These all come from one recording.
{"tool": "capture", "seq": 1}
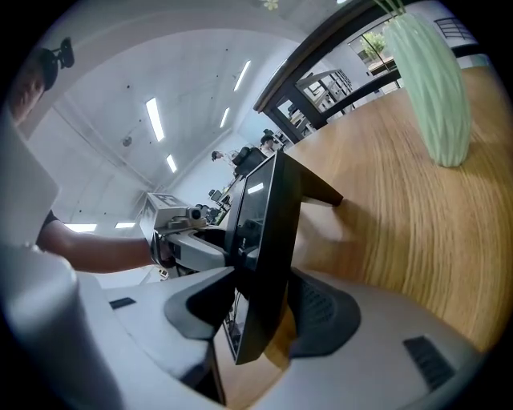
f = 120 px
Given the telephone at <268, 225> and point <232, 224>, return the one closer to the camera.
the telephone at <268, 225>

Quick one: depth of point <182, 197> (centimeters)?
about 445 cm

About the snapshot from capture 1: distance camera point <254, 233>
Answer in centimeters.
about 9 cm

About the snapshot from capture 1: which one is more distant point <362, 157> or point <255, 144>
point <255, 144>

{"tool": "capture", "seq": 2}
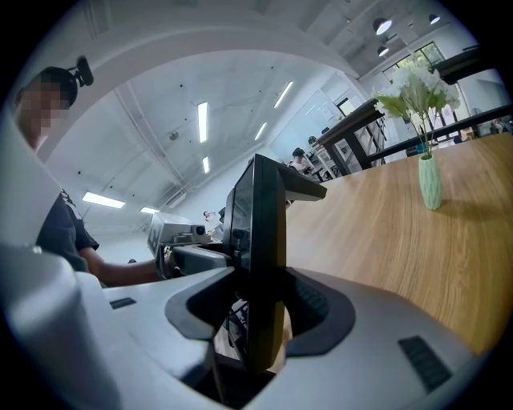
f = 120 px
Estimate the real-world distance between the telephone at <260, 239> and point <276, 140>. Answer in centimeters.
about 617 cm

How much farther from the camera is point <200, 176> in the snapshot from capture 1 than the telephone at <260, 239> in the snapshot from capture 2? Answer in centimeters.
468 cm

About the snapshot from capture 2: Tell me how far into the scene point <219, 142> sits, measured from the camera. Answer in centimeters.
about 405 cm

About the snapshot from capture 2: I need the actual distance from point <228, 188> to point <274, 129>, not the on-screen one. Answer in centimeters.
about 353 cm

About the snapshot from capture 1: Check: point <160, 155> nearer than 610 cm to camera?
yes

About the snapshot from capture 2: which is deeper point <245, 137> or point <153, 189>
point <245, 137>

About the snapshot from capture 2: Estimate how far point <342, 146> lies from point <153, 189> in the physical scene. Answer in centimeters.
about 631 cm

